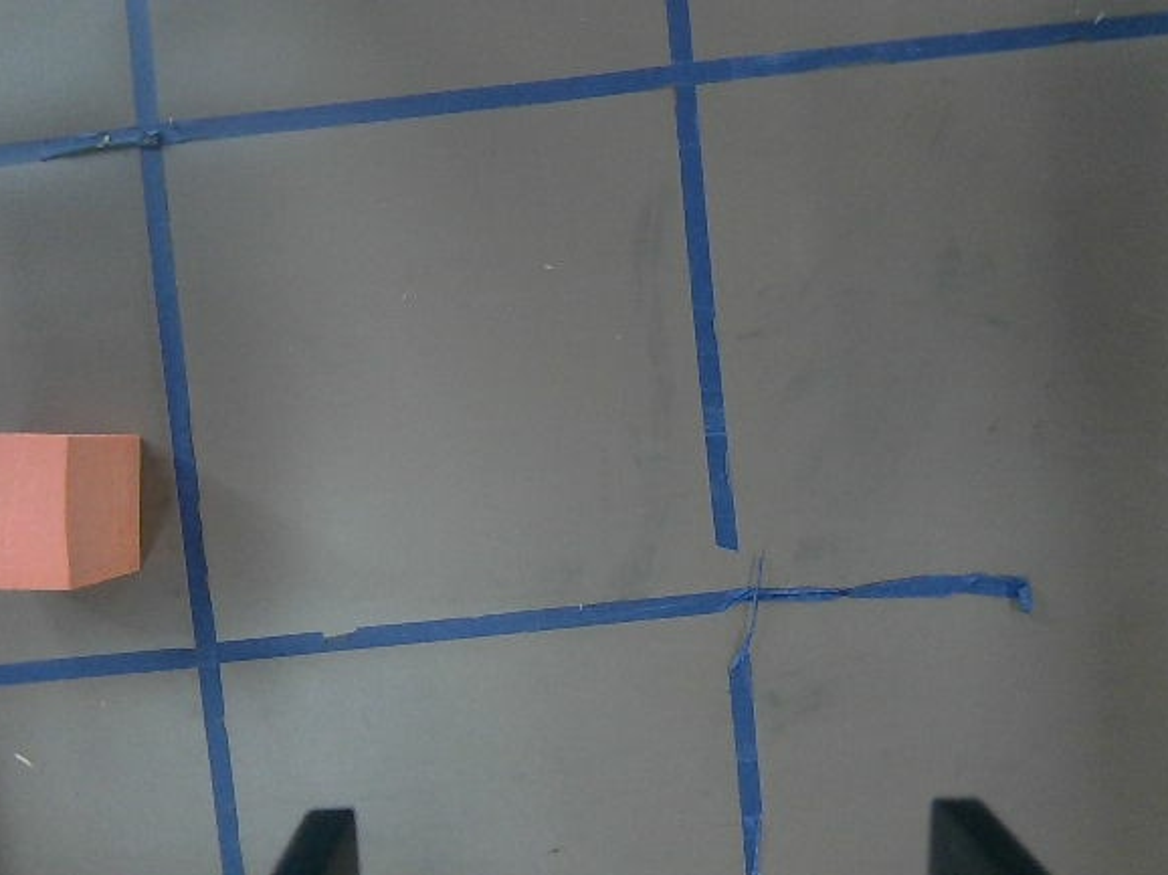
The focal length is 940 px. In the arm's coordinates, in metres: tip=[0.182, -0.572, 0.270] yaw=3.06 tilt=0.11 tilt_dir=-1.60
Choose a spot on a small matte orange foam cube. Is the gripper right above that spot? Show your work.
Small matte orange foam cube: pixel (27, 510)
Going straight down, the gripper lands at: (604, 619)
Gap right in the picture ≈ -0.229 m
Gap up in the picture ≈ 0.055 m
Picture right, in the arm's axes = (cos(yaw), sin(yaw)) = (cos(3.06), sin(3.06)) = (-0.997, 0.082)
Picture up, in the arm's axes = (-sin(yaw), cos(yaw)) = (-0.082, -0.997)
Move = gap right × picture right + gap up × picture up = -0.229 × (-0.997, 0.082) + 0.055 × (-0.082, -0.997) = (0.224, -0.074) m
Target = tip + move = (0.182, -0.572) + (0.224, -0.074) = (0.406, -0.646) m
Length of the move = √(0.224² + (-0.074)²) = 0.236 m
Lined up (within 0.02 m)? 0.236 ≥ 0.02, so no
